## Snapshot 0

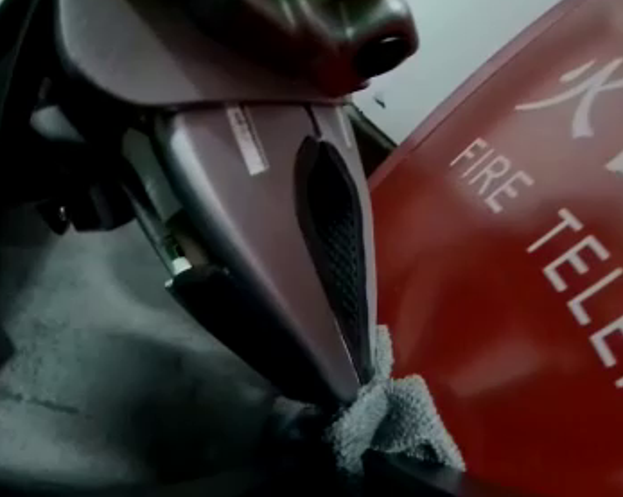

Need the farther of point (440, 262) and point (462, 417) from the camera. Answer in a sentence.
Of point (440, 262) and point (462, 417), the more distant from the viewpoint is point (440, 262).
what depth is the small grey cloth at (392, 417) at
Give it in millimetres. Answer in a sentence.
The distance between the lens and the small grey cloth at (392, 417) is 74 mm.
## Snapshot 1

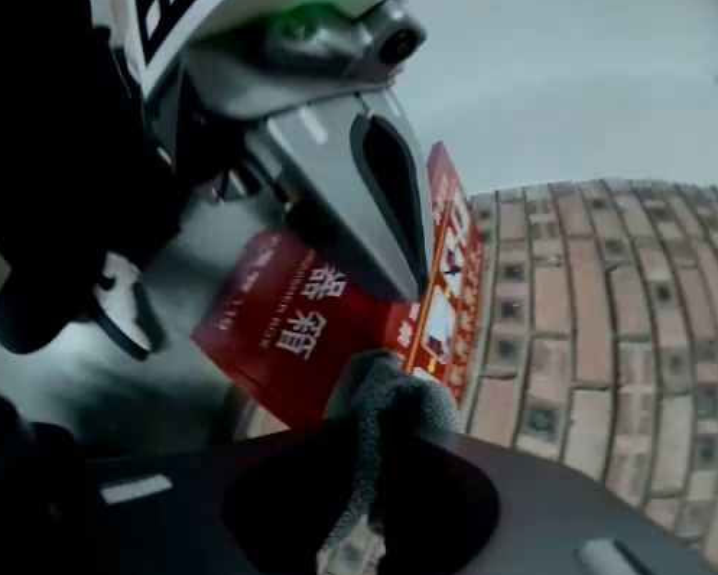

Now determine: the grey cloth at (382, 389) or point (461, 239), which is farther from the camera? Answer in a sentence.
In terms of distance to the camera, between the grey cloth at (382, 389) and point (461, 239) the larger belongs to point (461, 239).
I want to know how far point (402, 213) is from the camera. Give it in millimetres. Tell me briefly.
Measured from the camera, point (402, 213) is 113 mm away.
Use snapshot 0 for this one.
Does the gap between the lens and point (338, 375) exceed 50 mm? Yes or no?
Yes.
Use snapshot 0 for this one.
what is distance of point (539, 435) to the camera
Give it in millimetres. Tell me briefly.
In camera coordinates, point (539, 435) has a depth of 45 mm.
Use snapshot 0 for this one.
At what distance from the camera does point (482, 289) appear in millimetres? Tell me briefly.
Point (482, 289) is at a depth of 82 mm.
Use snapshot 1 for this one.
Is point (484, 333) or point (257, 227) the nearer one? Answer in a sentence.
Of point (484, 333) and point (257, 227), the lower depth value goes to point (484, 333).
